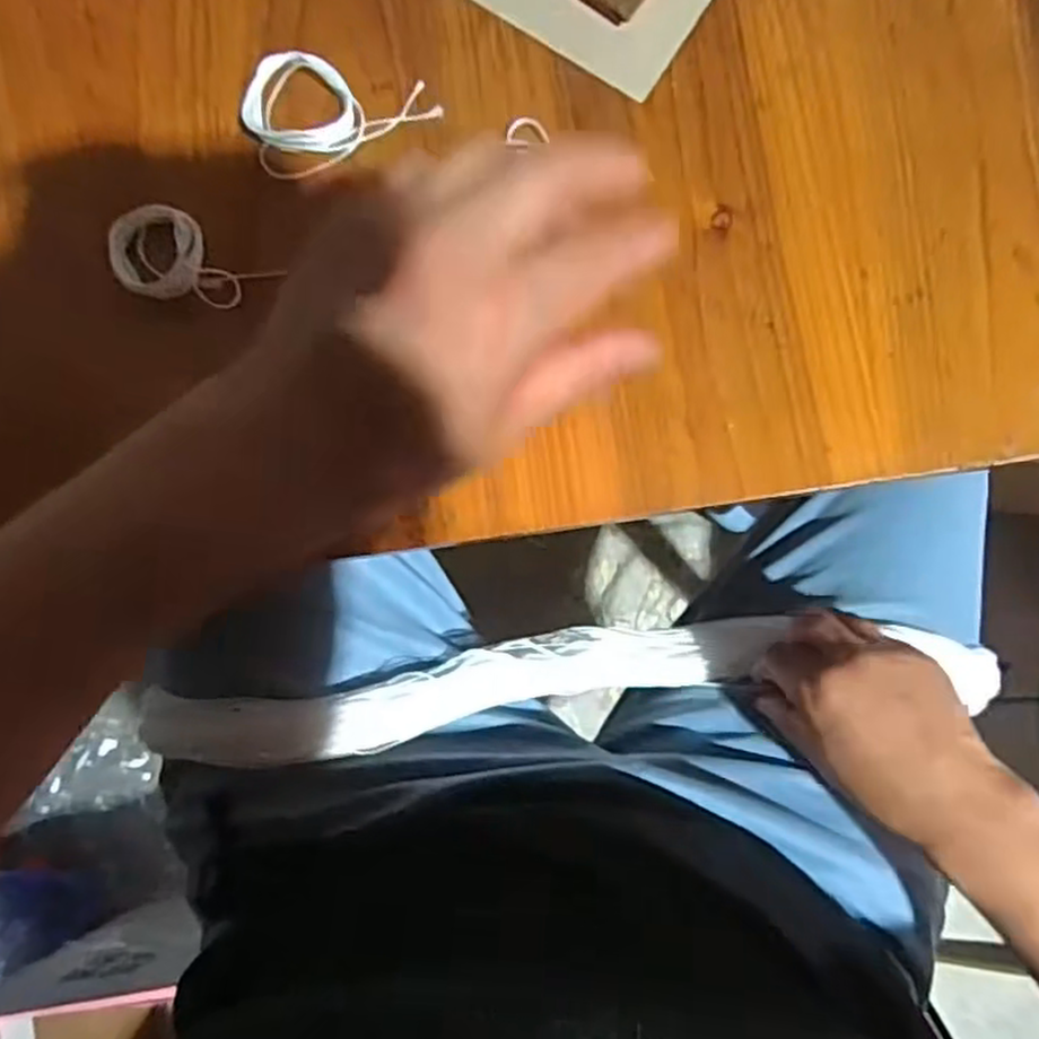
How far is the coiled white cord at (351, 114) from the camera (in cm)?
32.5
